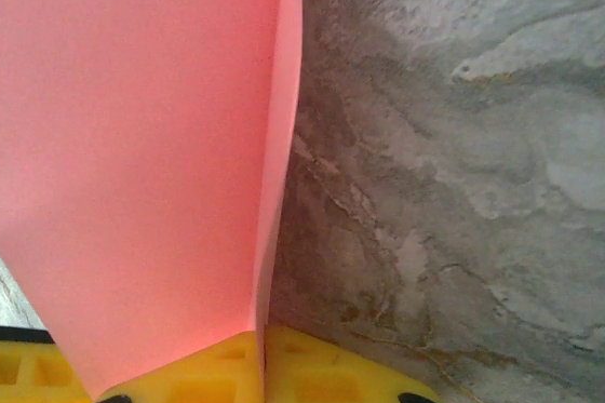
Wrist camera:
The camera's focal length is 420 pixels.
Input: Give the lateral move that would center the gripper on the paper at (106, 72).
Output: Roughly 3.9 centimeters left.
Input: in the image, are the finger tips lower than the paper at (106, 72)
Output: Yes.
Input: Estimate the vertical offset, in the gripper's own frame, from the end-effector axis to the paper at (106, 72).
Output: Move 5.4 centimeters up.
